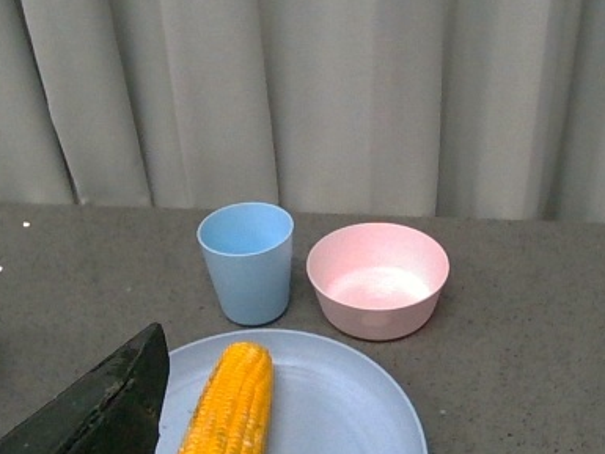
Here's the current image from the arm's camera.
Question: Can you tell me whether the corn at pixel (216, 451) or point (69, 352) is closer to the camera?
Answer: The corn at pixel (216, 451).

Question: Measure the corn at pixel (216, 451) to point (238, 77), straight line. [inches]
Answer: ~14.1 inches.

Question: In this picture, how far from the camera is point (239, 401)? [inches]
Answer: ~16.2 inches.

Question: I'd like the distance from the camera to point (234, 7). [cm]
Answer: ~56.6 centimetres.

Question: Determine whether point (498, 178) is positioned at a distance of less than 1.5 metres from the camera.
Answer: Yes.

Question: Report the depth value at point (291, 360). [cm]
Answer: ~48.2 centimetres.

